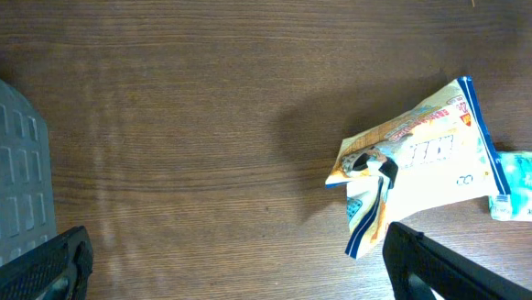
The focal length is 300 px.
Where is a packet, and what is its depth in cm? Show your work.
Position in the image: (510, 206)
Edges: (510, 152), (510, 219)
Size in pixels = 219 - 152 = 67 px
Actual size ~ 7.4 cm
Distance = focal length * actual size / size in pixels = 300 * 7.4 / 67 = 33.1 cm
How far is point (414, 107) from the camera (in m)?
0.352
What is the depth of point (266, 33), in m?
0.346
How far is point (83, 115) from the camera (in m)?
0.317
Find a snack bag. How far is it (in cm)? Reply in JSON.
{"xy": [418, 163], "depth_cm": 29.7}
